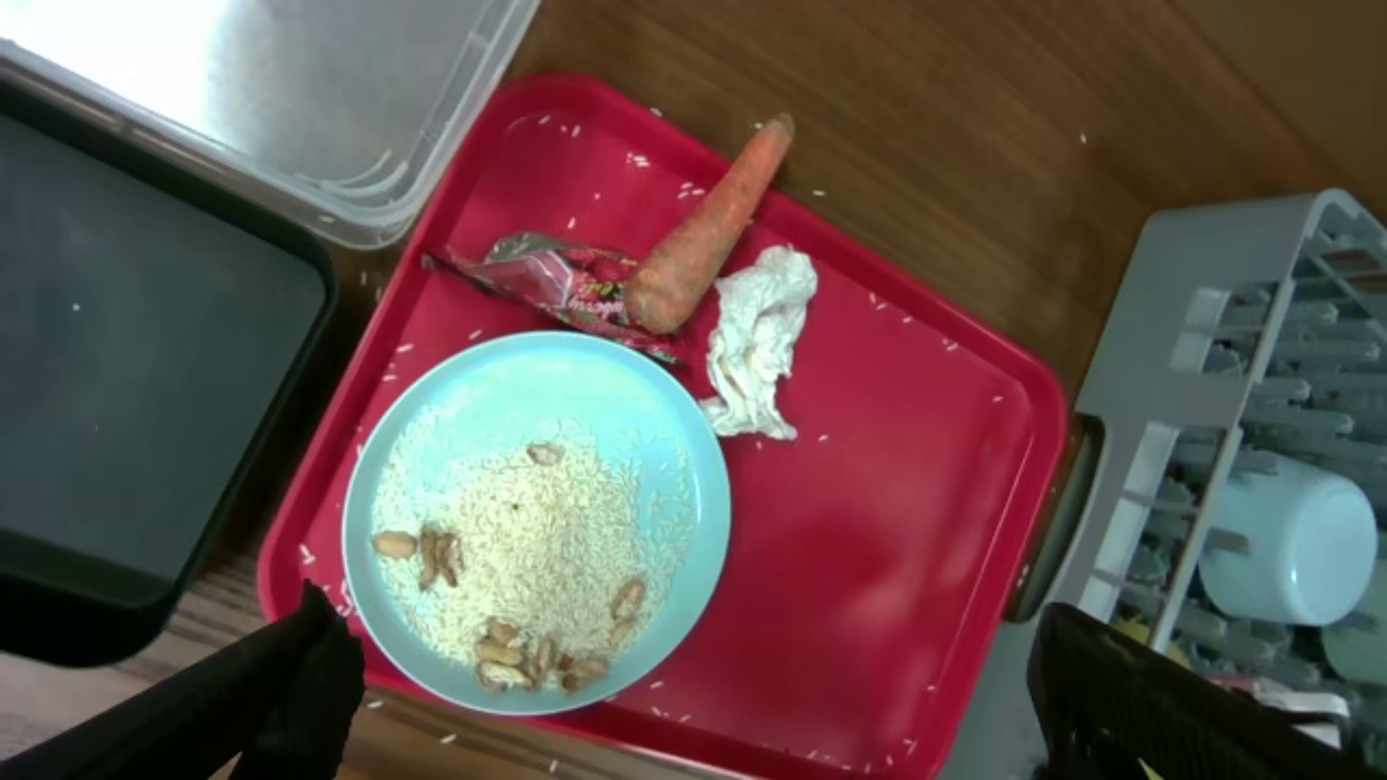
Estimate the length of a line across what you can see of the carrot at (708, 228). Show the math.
True size ≈ 12.9 cm
Opposite edges: (642, 324), (787, 116)
Apparent size = √((787 − 642)² + (324 − 116)²) = 254 px
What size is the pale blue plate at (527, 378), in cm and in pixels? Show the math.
True size ≈ 18.3 cm
Opposite edges: (343, 523), (729, 523)
Apparent size = 729 − 343 = 386 px
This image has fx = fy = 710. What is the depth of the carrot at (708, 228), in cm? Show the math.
Depth = focal length × true size / apparent size = 710 × 12.9 / 254 = 36.1 cm
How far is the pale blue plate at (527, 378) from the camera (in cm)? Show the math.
Depth = focal length × true size / apparent size = 710 × 18.3 / 386 = 33.7 cm
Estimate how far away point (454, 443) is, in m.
0.331
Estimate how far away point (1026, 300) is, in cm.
46.3
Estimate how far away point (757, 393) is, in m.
0.364
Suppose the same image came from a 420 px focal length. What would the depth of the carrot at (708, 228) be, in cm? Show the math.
Depth = focal length × true size / apparent size = 420 × 12.9 / 254 = 21.3 cm
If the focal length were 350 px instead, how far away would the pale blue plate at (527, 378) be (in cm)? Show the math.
Depth = focal length × true size / apparent size = 350 × 18.3 / 386 = 16.6 cm
